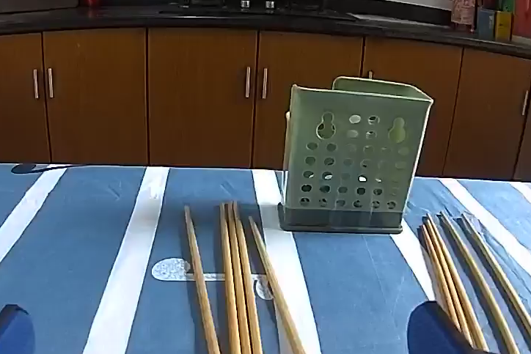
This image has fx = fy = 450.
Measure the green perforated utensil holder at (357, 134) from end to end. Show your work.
Physical size ~ 15.8 cm
Endpoints: (349, 231), (362, 79)
Size in the image = sqrt((362 - 349)**2 + (231 - 79)**2) = 153 px
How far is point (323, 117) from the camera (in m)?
0.40
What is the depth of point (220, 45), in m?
1.50
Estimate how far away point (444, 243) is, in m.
0.43
